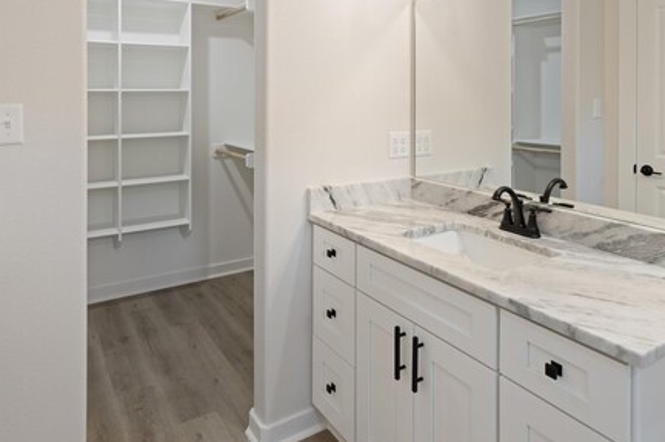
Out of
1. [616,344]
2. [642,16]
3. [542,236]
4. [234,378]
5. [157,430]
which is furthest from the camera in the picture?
[234,378]

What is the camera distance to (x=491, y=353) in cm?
135

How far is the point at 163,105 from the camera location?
12.8ft

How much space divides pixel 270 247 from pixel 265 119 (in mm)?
505

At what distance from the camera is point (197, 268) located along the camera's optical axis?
4.19 m

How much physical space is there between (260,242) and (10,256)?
886 mm

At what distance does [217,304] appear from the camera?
371 cm

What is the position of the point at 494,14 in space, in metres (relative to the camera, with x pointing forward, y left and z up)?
(2.06, -0.63, 0.81)

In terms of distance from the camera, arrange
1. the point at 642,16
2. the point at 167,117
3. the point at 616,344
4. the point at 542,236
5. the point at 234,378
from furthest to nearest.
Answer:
the point at 167,117 > the point at 234,378 > the point at 542,236 > the point at 642,16 > the point at 616,344

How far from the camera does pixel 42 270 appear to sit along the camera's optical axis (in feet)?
5.39

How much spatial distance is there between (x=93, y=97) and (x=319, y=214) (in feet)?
7.50

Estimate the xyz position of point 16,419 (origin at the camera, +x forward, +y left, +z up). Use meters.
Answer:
(1.64, 0.96, -0.60)

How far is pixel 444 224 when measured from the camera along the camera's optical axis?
203 cm

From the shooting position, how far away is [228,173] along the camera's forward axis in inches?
167

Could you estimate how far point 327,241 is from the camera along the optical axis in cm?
209

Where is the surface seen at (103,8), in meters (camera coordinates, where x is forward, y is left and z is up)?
(3.54, 1.55, 1.44)

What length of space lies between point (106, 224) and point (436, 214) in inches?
101

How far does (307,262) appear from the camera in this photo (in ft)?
7.34

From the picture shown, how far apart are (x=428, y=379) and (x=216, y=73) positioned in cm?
320

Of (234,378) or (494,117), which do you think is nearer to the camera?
(494,117)

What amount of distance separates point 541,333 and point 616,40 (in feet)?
3.22

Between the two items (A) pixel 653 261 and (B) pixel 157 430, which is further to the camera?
(B) pixel 157 430

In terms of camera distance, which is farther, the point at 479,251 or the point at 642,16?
the point at 479,251
